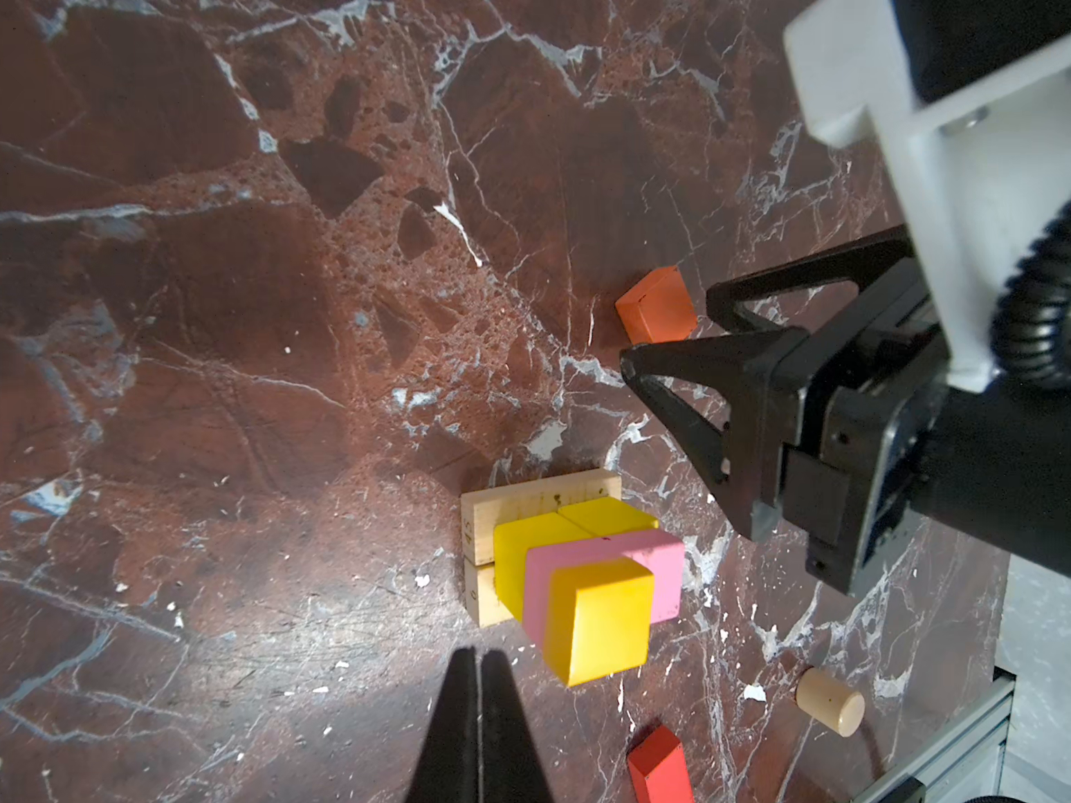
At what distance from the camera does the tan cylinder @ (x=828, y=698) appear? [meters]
That's 0.317 meters.

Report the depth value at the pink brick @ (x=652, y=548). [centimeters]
About 16.7 centimeters.

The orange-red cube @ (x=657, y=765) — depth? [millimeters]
Close to 256 millimeters.

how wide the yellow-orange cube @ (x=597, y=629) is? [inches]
1.3 inches or so.

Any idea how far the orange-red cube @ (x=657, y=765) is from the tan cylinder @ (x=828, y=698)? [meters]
About 0.152 meters, straight-line.

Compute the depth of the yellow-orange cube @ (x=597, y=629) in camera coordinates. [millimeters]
Roughly 139 millimeters.

